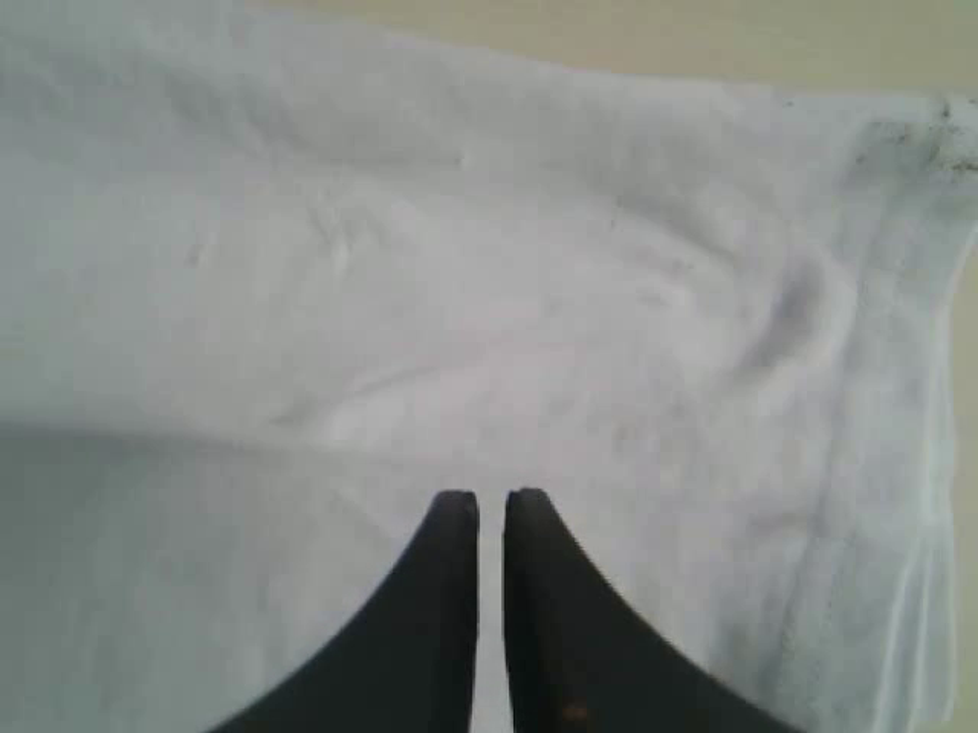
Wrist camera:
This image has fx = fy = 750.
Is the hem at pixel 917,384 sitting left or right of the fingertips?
right
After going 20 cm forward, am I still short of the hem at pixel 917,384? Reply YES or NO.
NO
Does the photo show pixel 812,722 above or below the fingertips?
below
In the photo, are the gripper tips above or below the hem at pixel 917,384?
below
